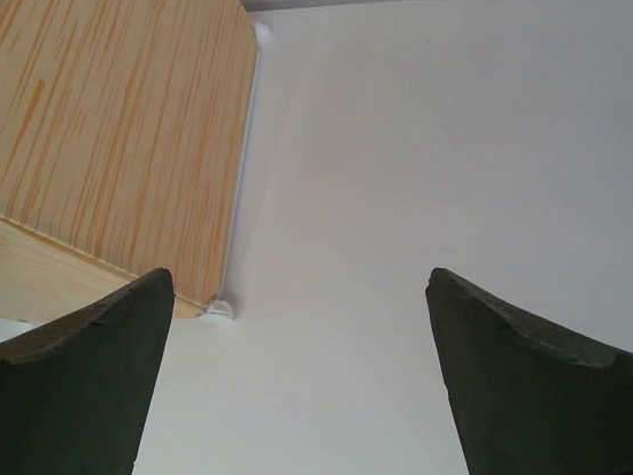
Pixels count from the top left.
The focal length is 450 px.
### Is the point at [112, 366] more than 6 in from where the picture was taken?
No

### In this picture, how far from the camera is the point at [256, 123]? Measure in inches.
Approx. 22.3 in

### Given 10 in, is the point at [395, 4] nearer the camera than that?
No

